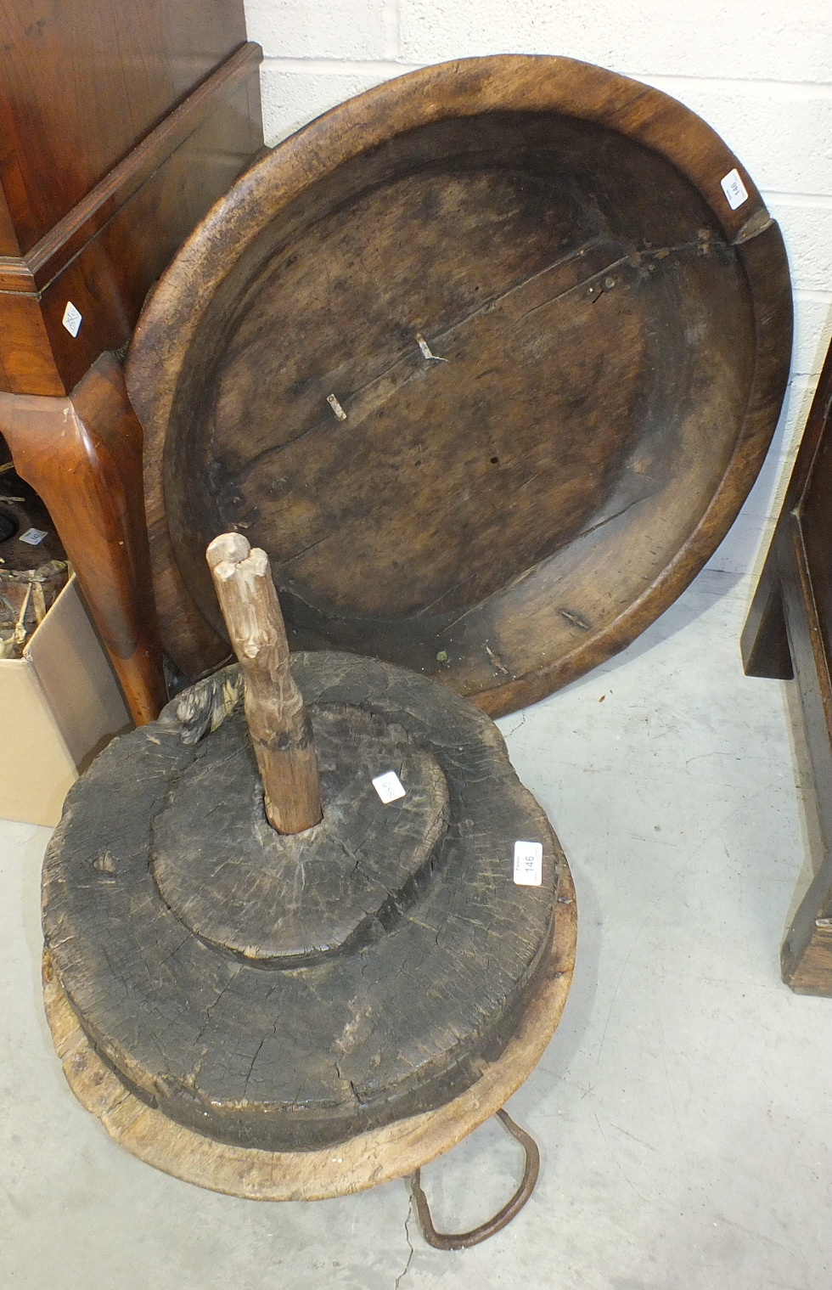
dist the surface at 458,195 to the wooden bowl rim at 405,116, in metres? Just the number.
0.21
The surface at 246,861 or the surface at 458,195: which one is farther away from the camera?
surface at 458,195
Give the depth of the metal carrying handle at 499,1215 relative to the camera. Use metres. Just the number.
1.36
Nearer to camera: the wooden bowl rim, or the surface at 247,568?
surface at 247,568
